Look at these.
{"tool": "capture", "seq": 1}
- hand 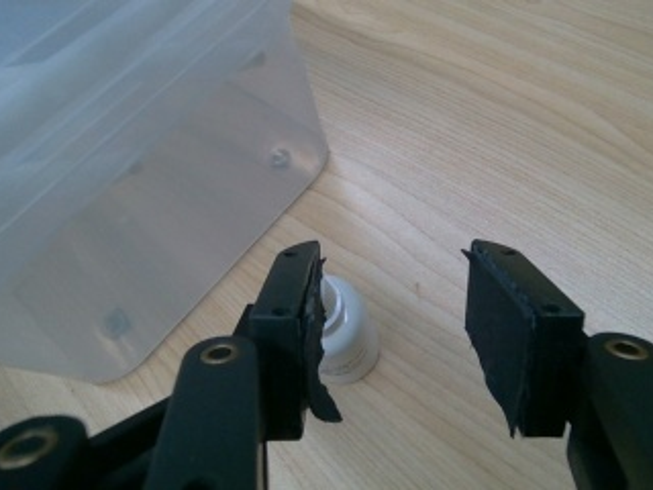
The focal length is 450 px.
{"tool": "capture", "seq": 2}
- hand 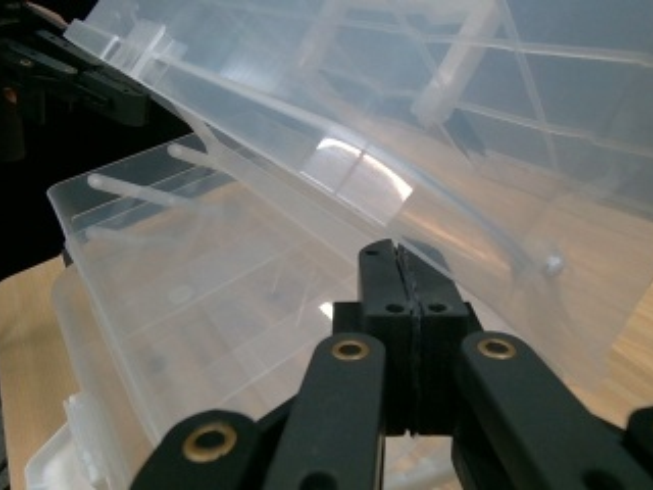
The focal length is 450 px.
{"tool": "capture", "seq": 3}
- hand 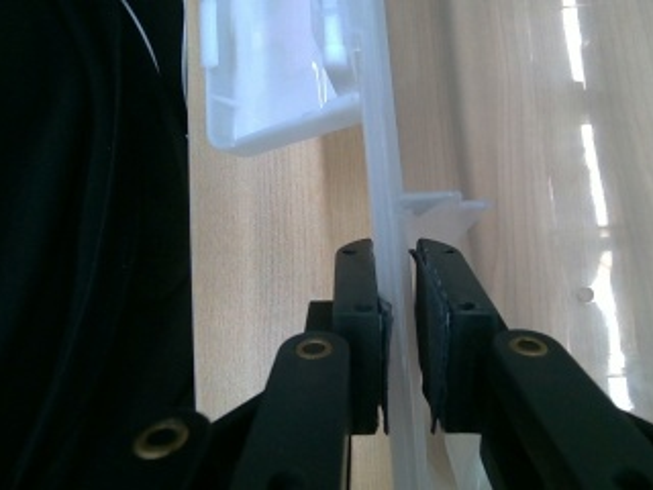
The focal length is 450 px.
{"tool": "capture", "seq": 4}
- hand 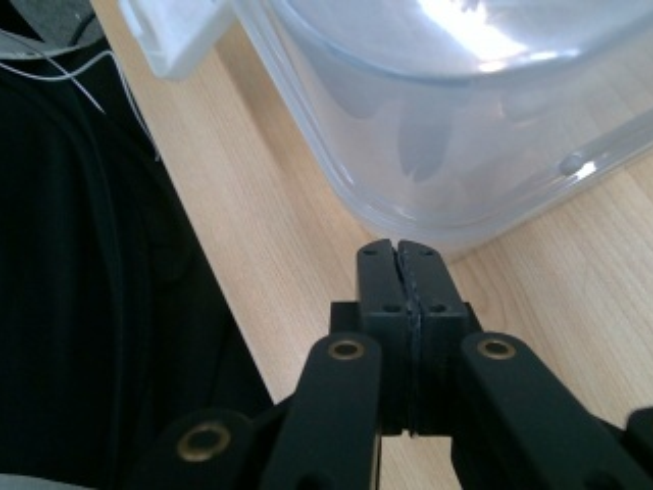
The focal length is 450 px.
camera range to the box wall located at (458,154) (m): 0.219
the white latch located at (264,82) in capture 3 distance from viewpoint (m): 0.121
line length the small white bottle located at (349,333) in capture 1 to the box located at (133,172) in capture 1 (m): 0.089
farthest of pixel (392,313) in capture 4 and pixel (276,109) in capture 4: pixel (276,109) in capture 4
